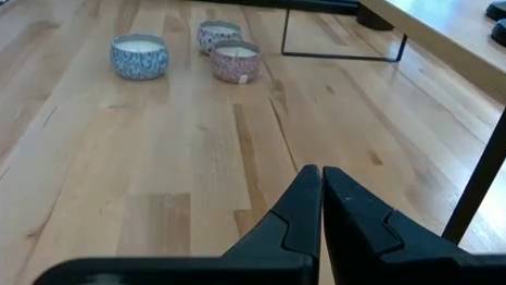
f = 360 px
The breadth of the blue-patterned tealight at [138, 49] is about 6.0 cm.
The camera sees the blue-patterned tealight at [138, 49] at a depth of 38.3 cm.
